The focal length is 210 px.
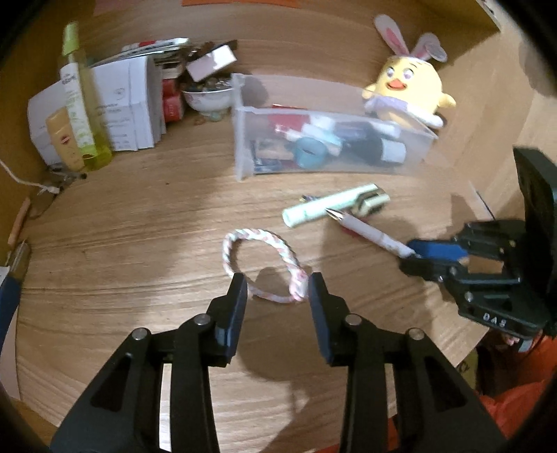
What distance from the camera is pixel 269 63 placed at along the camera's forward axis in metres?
0.32

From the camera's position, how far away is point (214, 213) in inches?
7.20

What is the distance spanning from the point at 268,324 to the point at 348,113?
1.181 feet

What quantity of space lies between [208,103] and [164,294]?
10.90 inches

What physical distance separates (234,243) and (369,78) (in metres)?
0.48

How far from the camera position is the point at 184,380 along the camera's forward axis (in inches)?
1.82

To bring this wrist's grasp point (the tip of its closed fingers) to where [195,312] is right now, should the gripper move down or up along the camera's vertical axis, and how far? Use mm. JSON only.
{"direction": "down", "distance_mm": 23}

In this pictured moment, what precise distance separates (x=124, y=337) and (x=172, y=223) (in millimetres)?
104

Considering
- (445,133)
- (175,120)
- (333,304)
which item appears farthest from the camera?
(445,133)

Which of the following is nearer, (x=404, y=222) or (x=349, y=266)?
(x=349, y=266)

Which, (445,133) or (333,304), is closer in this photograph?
(333,304)

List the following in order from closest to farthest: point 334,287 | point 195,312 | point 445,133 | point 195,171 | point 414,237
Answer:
point 195,312 → point 334,287 → point 414,237 → point 195,171 → point 445,133

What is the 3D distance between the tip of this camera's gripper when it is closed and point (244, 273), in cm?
3.1

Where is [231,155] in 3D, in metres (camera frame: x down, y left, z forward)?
(-0.083, 0.056, 0.241)

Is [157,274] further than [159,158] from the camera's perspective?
No

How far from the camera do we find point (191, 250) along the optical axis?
15.7 cm

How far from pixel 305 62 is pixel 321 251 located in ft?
1.26

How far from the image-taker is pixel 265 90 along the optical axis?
0.903 feet

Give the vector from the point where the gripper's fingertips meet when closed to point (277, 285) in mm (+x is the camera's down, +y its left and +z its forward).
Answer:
(7, 1, 16)

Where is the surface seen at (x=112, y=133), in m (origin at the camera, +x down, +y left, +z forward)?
(-0.126, 0.227, 0.207)

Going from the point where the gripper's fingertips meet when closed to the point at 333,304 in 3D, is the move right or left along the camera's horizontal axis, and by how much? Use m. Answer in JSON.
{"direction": "right", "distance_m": 0.025}

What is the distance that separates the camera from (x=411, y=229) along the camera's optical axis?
0.643 ft

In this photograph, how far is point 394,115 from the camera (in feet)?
0.91

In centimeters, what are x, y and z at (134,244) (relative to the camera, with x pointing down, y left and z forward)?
(1.6, 12.2, 15.2)

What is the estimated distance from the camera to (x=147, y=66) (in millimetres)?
161

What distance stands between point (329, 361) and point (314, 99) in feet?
1.15

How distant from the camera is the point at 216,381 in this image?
100mm
